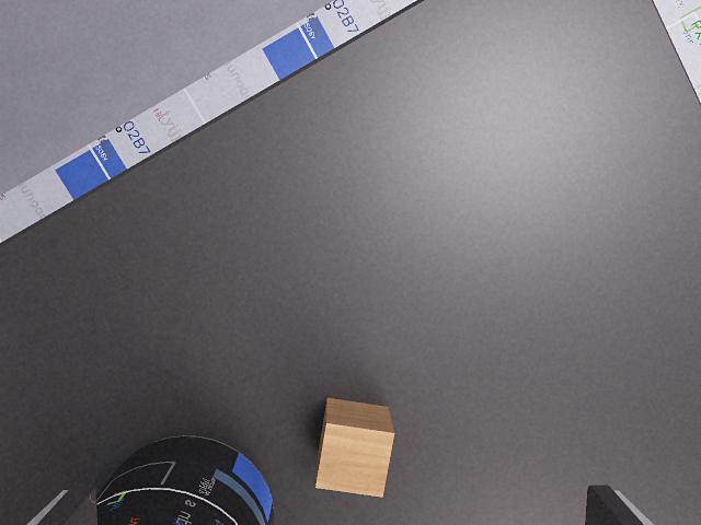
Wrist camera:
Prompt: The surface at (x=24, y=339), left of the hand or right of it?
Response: It's left for the surface at (x=24, y=339).

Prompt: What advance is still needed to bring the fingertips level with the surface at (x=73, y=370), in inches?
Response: Close to 4.5 in.

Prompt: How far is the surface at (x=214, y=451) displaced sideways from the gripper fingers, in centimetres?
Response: I'd say 5.3 cm left.

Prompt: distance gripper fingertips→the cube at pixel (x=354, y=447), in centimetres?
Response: Something like 9.4 cm.

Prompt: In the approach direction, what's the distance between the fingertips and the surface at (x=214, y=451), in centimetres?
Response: Something like 10.2 cm.

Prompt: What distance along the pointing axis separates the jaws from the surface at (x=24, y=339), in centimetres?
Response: About 11.4 cm, forward only.

